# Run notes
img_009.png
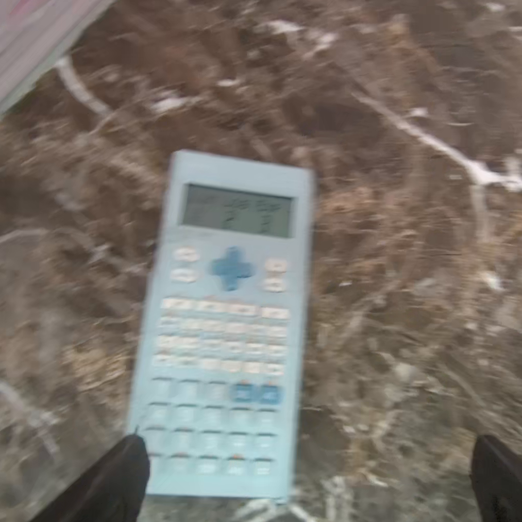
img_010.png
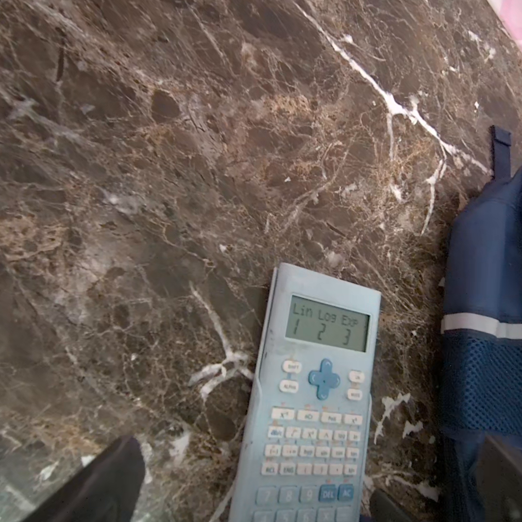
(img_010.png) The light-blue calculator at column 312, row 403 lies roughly 11cm from the fingertips.
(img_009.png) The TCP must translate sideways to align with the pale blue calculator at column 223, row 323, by 4cm to the left.
